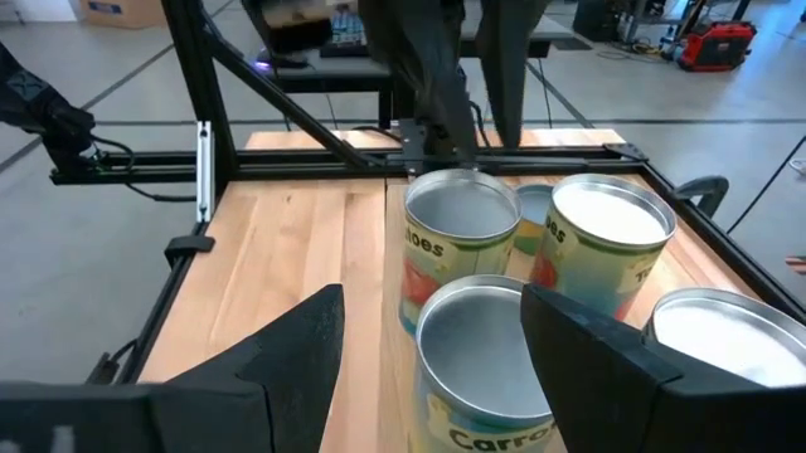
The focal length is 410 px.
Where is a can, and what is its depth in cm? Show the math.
Location: (462, 206)
Endpoints: (404, 249), (509, 255)
Size in pixels = √((509 - 404)² + (255 - 249)²) = 105 px
True size ≈ 6.0 cm
Distance = focal length × true size / size in pixels = 410 × 6.0 / 105 = 23.4 cm
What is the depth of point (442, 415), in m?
0.15
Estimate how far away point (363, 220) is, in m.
0.61
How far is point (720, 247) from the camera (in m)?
0.57
